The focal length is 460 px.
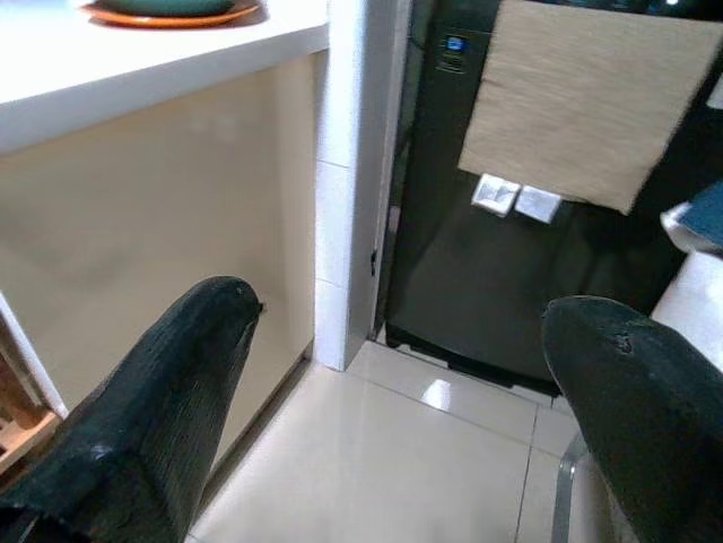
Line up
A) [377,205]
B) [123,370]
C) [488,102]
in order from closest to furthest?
[123,370]
[488,102]
[377,205]

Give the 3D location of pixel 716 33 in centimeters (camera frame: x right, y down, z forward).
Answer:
(46.5, -30.3, 59.6)

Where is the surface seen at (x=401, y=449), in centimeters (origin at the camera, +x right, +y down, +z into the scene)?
(8.7, 38.7, 96.3)

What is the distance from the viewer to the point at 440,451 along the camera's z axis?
3.166 feet

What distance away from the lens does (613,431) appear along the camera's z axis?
76 mm

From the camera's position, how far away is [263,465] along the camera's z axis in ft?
3.032

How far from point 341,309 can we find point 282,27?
1.827ft

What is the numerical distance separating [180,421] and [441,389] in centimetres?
107.4

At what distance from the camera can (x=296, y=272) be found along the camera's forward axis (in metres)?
0.882

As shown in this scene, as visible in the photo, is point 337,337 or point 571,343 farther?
point 337,337

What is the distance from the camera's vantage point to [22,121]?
1.111 ft

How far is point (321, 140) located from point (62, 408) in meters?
0.537

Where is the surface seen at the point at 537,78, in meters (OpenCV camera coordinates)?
(0.274, -0.291, 0.706)

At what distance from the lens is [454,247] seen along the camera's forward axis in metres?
0.969

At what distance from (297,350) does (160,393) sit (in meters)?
0.963

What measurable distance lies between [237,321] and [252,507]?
915 mm

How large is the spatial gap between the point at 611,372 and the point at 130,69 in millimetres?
458

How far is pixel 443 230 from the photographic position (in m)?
0.957

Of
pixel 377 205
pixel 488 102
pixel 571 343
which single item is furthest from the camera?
pixel 377 205

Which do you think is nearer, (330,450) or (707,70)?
(707,70)

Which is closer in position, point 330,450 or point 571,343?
point 571,343

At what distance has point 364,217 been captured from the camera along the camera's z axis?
889 mm

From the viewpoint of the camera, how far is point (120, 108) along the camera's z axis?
406mm
